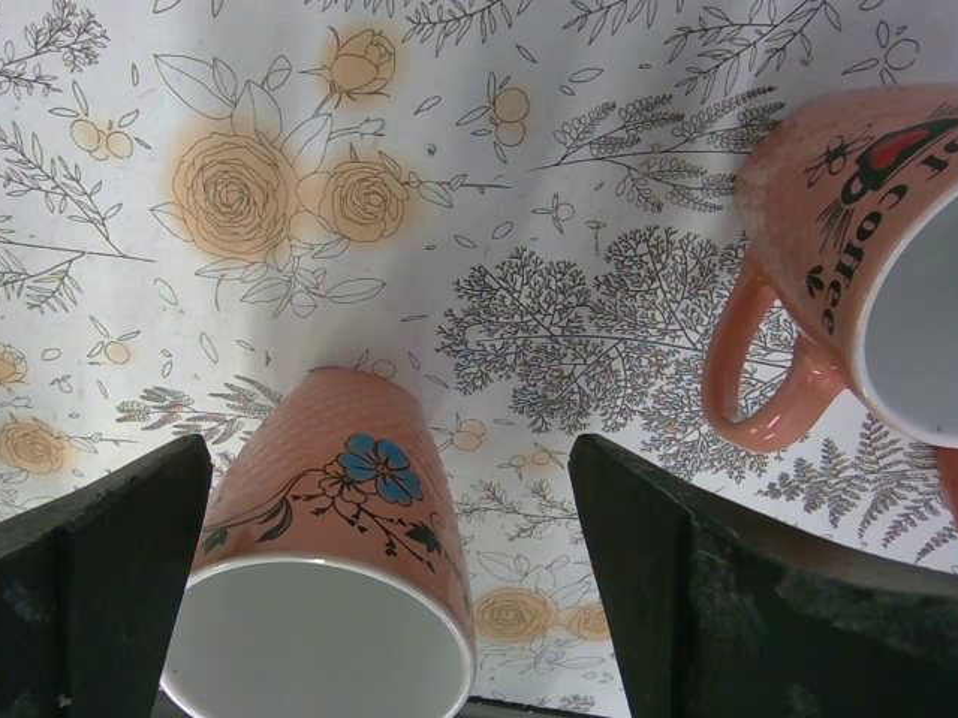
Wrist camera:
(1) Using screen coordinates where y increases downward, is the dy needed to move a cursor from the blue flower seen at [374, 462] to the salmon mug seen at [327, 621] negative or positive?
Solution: Positive
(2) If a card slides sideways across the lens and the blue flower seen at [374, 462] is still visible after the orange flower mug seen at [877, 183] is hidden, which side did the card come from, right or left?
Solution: Right
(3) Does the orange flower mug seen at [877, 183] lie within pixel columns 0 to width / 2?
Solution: No
